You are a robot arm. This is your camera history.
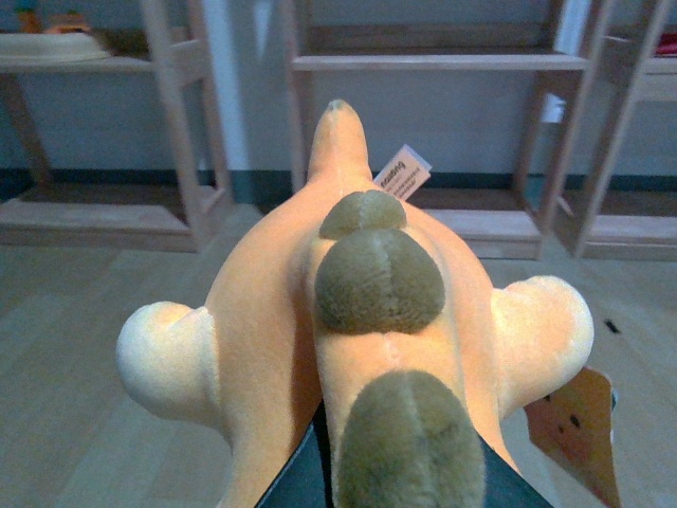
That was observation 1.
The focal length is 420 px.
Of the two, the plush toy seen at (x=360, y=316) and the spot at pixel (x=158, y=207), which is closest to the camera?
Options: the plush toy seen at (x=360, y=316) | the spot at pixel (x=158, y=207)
the plush toy seen at (x=360, y=316)
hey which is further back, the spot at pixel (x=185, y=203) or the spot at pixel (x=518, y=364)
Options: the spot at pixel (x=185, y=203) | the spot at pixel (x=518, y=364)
the spot at pixel (x=185, y=203)
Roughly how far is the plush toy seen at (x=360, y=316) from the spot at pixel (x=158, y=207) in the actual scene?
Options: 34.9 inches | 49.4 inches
49.4 inches
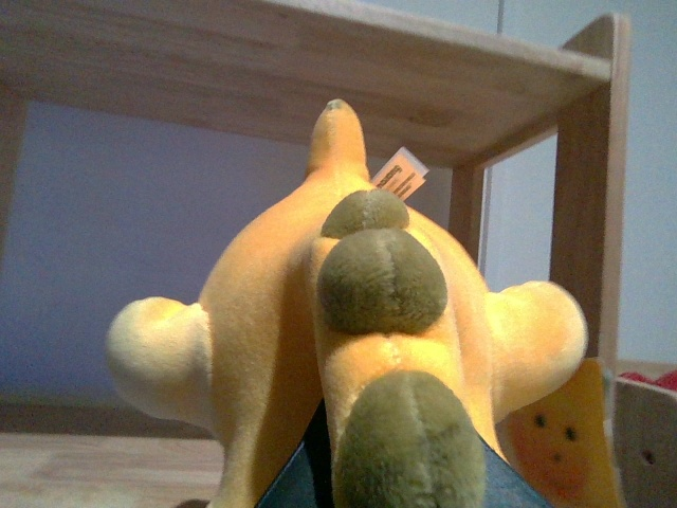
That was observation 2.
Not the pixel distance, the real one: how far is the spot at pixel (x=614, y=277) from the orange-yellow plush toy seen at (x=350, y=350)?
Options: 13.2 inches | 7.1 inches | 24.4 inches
13.2 inches
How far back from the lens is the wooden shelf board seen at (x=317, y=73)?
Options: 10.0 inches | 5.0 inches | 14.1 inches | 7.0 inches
14.1 inches
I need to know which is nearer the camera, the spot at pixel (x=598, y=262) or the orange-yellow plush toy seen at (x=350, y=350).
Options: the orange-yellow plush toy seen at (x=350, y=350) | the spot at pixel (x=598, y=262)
the orange-yellow plush toy seen at (x=350, y=350)
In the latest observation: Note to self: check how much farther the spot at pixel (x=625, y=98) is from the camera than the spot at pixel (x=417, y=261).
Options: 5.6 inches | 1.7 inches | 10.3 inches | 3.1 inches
10.3 inches
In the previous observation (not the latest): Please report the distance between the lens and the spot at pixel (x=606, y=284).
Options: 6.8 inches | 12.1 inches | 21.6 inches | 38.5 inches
38.5 inches
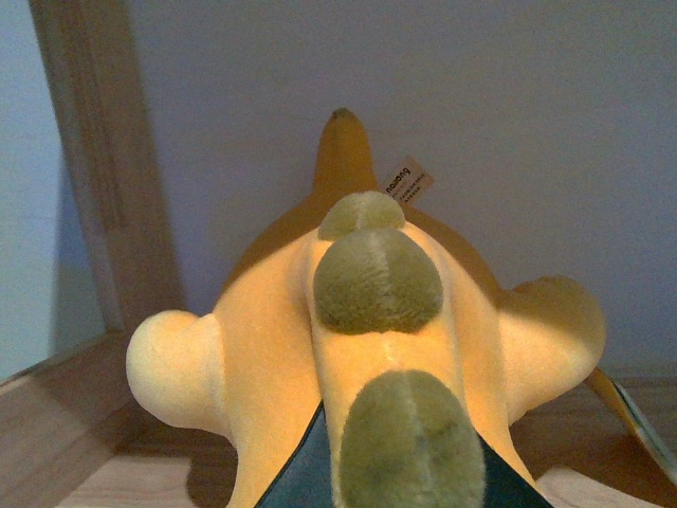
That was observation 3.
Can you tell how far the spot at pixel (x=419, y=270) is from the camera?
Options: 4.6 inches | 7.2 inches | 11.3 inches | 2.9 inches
2.9 inches
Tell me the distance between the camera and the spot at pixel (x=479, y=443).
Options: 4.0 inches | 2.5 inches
2.5 inches
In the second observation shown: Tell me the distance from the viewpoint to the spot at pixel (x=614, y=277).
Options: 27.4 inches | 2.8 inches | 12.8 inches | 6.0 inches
12.8 inches
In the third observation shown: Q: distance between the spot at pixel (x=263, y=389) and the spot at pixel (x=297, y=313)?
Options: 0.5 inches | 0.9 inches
0.9 inches
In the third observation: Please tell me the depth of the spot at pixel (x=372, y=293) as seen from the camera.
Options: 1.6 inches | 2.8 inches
2.8 inches
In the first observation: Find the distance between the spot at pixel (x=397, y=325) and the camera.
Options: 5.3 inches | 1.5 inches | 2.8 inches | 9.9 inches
2.8 inches
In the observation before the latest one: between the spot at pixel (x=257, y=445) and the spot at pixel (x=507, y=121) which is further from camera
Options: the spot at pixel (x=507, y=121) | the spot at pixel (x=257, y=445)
the spot at pixel (x=507, y=121)
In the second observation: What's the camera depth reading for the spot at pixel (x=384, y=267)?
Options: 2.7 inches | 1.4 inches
2.7 inches
